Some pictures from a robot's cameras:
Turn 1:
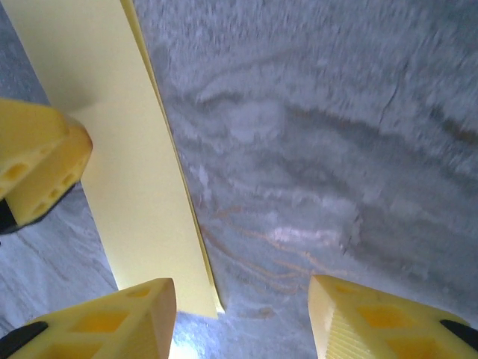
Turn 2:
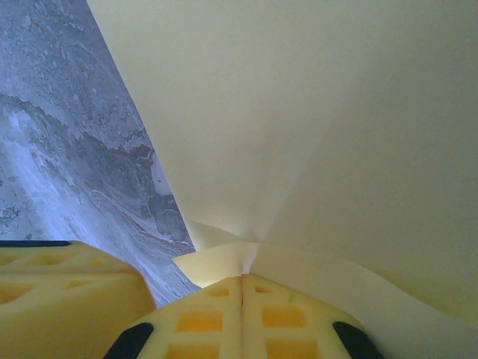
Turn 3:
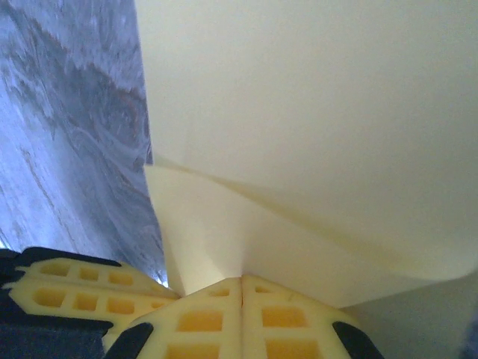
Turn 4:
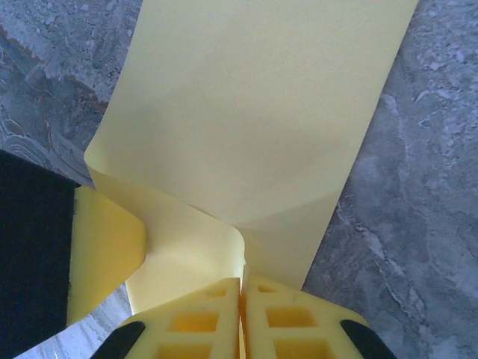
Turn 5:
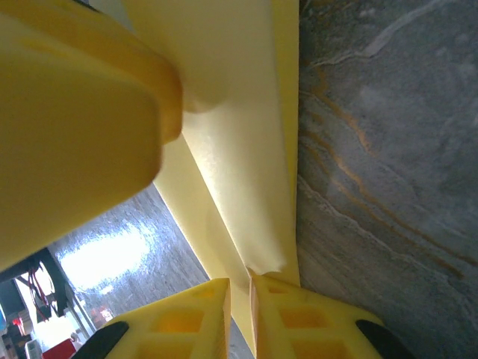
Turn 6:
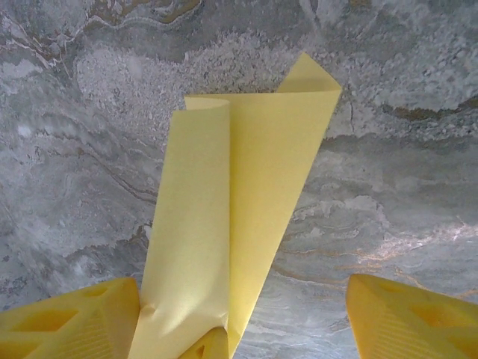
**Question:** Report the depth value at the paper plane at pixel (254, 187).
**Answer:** It's about 129 mm away.

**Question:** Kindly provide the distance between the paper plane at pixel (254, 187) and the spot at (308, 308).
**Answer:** Around 84 mm.

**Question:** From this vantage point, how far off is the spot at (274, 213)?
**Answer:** Somewhere near 132 mm.

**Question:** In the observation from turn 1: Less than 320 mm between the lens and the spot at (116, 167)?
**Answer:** Yes.

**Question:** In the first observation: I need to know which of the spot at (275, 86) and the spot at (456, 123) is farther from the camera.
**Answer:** The spot at (275, 86) is farther.

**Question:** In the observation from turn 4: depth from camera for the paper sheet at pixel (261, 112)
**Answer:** That's 98 mm.

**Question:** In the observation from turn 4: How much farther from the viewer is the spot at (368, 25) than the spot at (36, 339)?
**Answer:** 21 mm.

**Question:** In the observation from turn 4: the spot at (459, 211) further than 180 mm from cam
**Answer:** No.

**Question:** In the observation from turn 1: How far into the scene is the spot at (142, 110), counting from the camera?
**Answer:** Looks like 139 mm.

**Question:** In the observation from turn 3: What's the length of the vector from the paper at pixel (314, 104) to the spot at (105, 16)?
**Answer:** Close to 93 mm.

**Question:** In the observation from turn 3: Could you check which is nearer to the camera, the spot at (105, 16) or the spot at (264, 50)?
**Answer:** The nearer one is the spot at (264, 50).

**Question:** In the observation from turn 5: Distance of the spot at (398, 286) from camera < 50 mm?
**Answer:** No.

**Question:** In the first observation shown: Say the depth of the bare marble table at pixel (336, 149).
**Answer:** I'd say 93 mm.

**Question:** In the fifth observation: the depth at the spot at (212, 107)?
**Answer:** 82 mm.

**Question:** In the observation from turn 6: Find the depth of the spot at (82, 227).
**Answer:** Estimated at 311 mm.

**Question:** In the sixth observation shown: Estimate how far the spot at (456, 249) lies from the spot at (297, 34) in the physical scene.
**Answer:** 97 mm

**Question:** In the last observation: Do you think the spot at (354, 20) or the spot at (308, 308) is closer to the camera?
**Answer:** The closer one is the spot at (354, 20).

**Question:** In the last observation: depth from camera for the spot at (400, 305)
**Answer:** Close to 69 mm.

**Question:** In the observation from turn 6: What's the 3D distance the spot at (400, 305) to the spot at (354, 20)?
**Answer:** I'd say 84 mm.

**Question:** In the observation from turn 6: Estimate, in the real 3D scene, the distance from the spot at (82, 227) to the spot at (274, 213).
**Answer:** That's roughly 260 mm.

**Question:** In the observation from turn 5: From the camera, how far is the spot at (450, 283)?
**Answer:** 55 mm.

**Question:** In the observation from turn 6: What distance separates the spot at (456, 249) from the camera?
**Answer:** About 105 mm.

